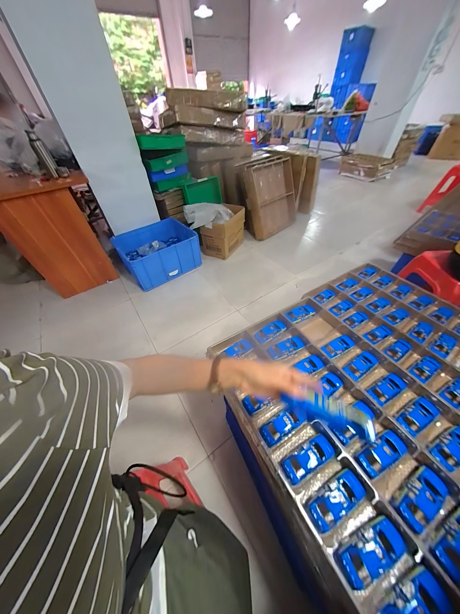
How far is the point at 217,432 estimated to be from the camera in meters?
0.888

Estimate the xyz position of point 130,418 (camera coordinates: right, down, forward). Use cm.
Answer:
(-45.4, 50.6, 88.0)

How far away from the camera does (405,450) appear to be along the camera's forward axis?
44.2 cm

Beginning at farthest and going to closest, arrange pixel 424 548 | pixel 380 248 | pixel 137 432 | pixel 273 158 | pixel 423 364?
pixel 273 158 > pixel 380 248 > pixel 137 432 > pixel 423 364 > pixel 424 548

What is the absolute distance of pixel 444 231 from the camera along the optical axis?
1158 mm

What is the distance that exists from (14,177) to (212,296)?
1.605 meters

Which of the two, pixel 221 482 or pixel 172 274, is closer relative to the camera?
pixel 221 482

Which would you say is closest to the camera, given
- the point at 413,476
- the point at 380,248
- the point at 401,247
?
the point at 413,476

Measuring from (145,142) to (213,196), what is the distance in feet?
2.045

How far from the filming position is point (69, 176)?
124.1 cm

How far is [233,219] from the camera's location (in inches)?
66.78

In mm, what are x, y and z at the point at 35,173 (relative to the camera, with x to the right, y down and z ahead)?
(-1329, -914, 1324)

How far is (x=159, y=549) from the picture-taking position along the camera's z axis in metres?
0.278

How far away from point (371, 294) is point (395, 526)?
752mm

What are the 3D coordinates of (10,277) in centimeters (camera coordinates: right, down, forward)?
(-199.2, -27.0, 175.7)

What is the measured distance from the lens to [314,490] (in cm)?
42.0

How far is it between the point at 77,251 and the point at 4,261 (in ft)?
2.832

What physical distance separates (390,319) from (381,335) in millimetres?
127

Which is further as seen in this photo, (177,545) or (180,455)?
(180,455)

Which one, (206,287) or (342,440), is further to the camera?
(206,287)

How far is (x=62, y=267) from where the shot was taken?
4.896 ft

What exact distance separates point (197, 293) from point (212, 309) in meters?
0.219

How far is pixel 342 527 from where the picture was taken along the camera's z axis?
1.257 ft
